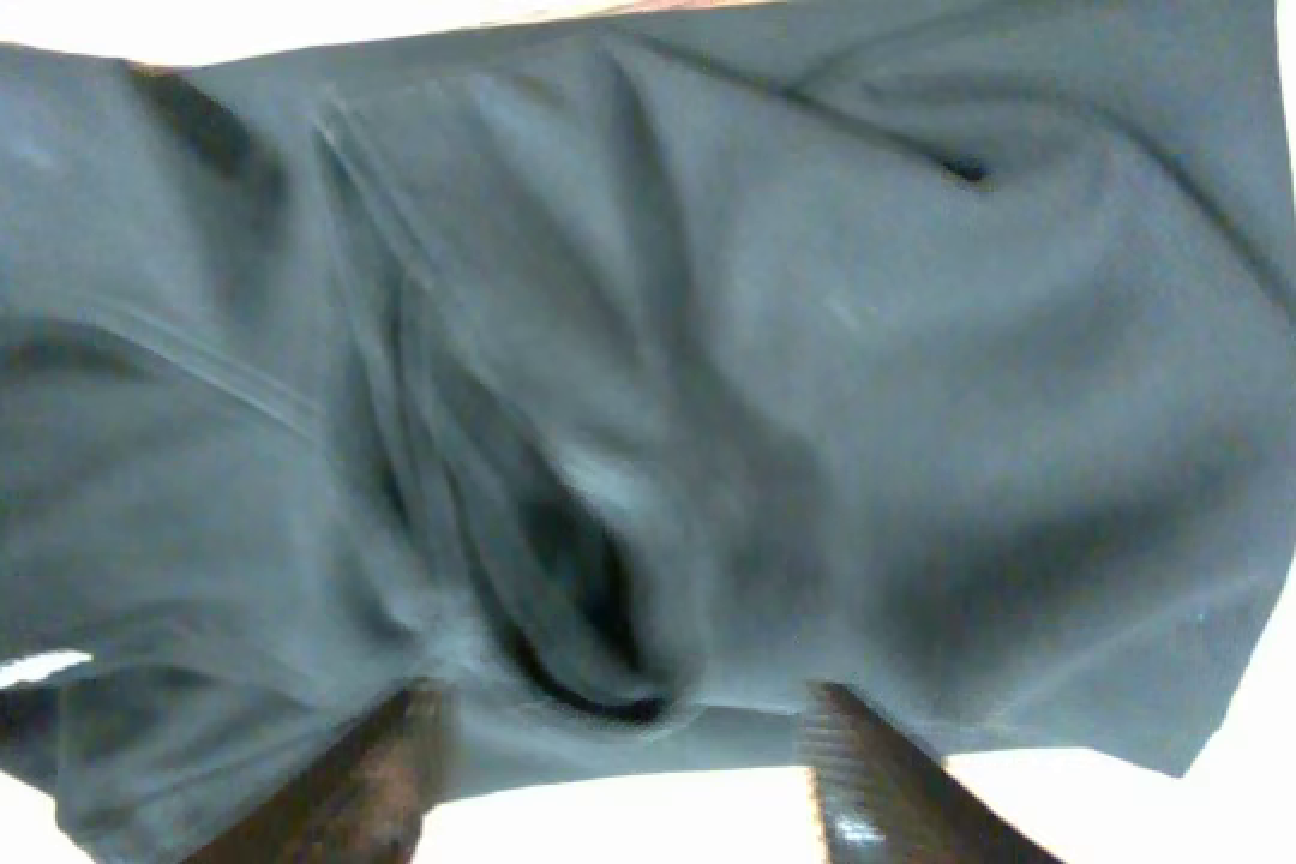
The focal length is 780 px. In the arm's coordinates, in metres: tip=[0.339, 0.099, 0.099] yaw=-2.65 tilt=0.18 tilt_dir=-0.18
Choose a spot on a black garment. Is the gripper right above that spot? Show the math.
Black garment: at (625, 370)
Going straight down, the gripper lands at: (690, 429)
Gap right in the image ≈ -0.018 m
Gap up in the image ≈ 0.015 m
Image right, in the arm's axes = (cos(yaw), sin(yaw)) = (cos(-2.65), sin(-2.65)) = (-0.882, -0.472)
Image up, in the arm's axes = (-sin(yaw), cos(yaw)) = (0.472, -0.882)
Move = gap right · image right + gap up · image up = -0.018 · (-0.882, -0.472) + 0.015 · (0.472, -0.882) = (0.023, -0.005) m
Goal = tip + move = (0.339, 0.099) + (0.023, -0.005) = (0.362, 0.094) m
Length of the move = √(0.023² + (-0.005)²) = 0.024 m
Lined up (within 0.02 m)? 0.024 ≥ 0.02, so no
